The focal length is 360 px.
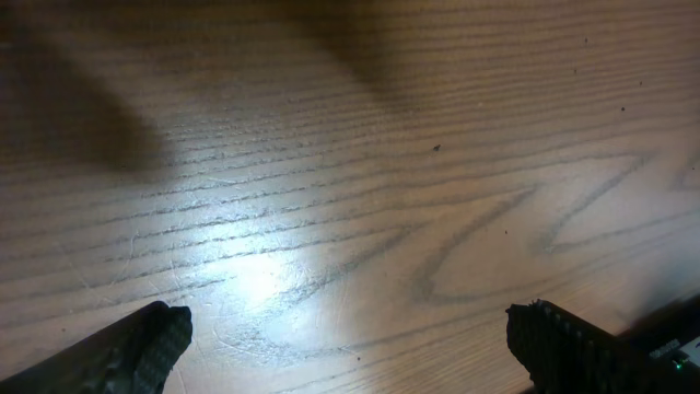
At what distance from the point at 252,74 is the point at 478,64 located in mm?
102

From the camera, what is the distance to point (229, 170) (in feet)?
0.444

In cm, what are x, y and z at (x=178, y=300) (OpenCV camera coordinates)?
(-7.3, 4.3, 14.7)

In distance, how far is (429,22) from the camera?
14.5cm

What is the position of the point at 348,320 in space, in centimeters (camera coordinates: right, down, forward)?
(-0.3, 6.6, 19.0)

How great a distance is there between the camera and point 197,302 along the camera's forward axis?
0.495 feet

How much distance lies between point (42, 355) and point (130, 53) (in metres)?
0.118

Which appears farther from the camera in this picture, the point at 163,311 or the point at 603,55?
the point at 603,55

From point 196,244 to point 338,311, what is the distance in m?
0.081

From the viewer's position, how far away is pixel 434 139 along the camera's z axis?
16.8 centimetres

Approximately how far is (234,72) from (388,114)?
0.212ft

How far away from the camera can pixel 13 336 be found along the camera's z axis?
127 mm

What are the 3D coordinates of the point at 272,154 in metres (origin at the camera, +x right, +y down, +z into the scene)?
(-0.032, -0.017, 0.140)

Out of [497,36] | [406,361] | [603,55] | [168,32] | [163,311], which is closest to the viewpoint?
[163,311]

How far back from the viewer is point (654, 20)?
19.8 cm

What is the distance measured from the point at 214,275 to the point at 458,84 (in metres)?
0.137

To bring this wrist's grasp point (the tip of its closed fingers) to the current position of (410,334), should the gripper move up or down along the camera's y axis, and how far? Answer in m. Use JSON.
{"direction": "down", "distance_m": 0.050}

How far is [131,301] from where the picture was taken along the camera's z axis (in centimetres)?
13.9

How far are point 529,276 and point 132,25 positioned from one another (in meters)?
0.256

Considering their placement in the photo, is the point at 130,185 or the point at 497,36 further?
the point at 497,36

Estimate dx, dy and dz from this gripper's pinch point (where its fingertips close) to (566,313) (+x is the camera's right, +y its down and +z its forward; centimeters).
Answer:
(5.0, -0.7, -1.4)

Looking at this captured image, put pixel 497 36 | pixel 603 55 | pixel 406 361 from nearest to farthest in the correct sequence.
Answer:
pixel 497 36
pixel 603 55
pixel 406 361

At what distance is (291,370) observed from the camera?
0.615ft

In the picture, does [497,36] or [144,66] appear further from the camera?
[497,36]

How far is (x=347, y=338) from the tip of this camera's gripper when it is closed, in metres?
0.109

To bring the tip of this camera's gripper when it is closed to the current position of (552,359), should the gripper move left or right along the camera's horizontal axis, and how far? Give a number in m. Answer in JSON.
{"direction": "right", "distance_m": 0.048}

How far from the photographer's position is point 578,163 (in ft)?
0.716
